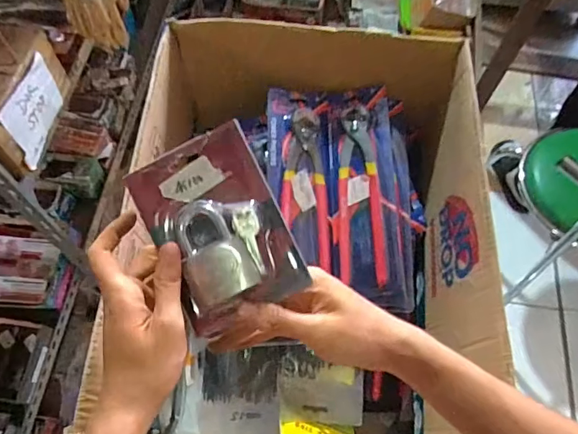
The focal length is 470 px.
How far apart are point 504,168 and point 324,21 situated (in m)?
0.974

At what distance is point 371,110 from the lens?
57.6 cm

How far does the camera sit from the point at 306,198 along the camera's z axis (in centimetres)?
52.6

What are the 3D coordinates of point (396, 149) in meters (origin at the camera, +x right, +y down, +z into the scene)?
(0.132, -0.083, 0.579)

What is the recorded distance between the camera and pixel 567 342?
4.810ft

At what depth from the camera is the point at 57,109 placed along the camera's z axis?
0.780 m

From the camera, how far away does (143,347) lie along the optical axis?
31.1cm

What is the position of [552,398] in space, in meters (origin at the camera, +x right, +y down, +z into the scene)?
(0.793, 0.546, 1.418)

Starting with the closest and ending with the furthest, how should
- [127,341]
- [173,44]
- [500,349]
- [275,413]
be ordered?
[127,341]
[500,349]
[275,413]
[173,44]

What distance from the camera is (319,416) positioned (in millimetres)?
506

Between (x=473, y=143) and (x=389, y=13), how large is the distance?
1712 millimetres

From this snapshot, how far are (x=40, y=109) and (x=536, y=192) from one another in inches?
43.93

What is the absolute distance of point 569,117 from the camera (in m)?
1.404

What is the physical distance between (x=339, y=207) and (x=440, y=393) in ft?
0.818

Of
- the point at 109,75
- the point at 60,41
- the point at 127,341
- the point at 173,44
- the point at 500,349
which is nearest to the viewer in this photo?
the point at 127,341

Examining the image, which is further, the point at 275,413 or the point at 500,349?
the point at 275,413

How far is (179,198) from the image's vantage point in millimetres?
362

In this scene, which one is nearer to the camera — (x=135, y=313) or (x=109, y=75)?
(x=135, y=313)

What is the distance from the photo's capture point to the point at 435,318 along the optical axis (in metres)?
0.508

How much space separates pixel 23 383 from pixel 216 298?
69.4cm

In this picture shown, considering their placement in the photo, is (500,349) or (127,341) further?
(500,349)

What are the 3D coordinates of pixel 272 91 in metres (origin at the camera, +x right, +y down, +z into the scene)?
(-0.020, -0.153, 0.572)

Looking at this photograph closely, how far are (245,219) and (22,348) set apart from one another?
760mm
